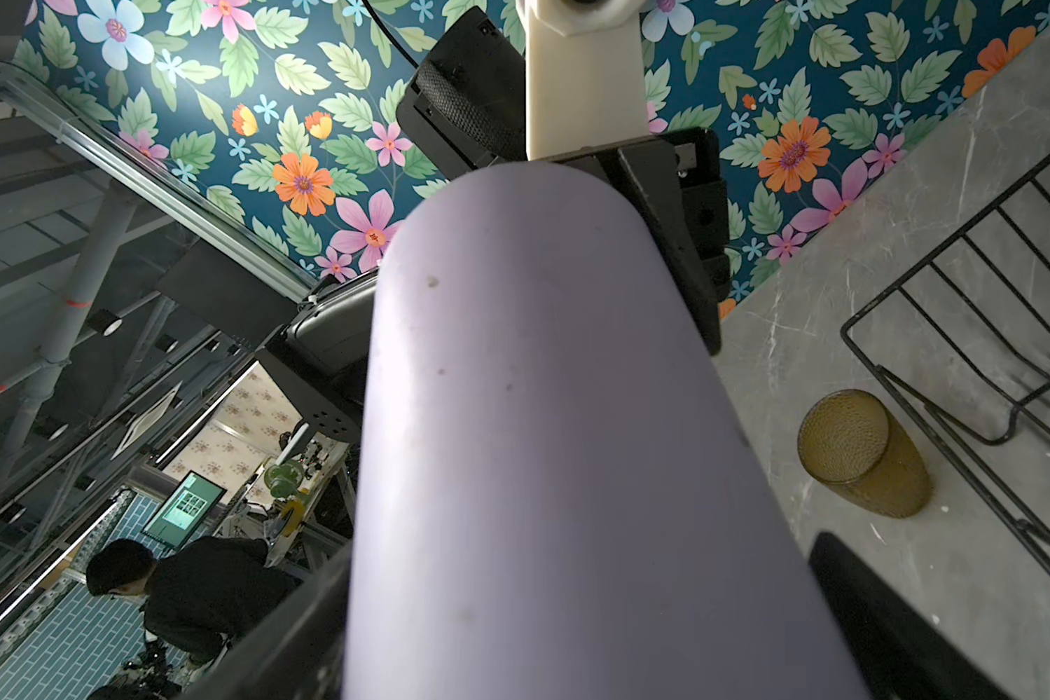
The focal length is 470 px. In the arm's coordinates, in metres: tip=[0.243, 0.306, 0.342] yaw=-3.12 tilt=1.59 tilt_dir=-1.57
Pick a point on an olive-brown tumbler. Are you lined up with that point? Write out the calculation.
Olive-brown tumbler: at (862, 457)
Where the gripper would land if lowered vertically: below the picture
Offset right in the picture ≈ 0.028 m
Offset up in the picture ≈ 0.194 m
Picture right, in the arm's axes = (cos(yaw), sin(yaw)) = (cos(-3.12), sin(-3.12)) = (-1.000, -0.022)
Picture up, in the arm's axes = (-sin(yaw), cos(yaw)) = (0.022, -1.000)
Move = offset right · picture right + offset up · picture up = 0.028 · (-1.000, -0.022) + 0.194 · (0.022, -1.000) = (-0.024, -0.195) m
New position = tip + move = (0.243, 0.306) + (-0.024, -0.195) = (0.219, 0.111) m
Length of the move = √((-0.024)² + (-0.195)²) = 0.196 m
Lined up (within 0.02 m)? 0.196 ≥ 0.02, so no
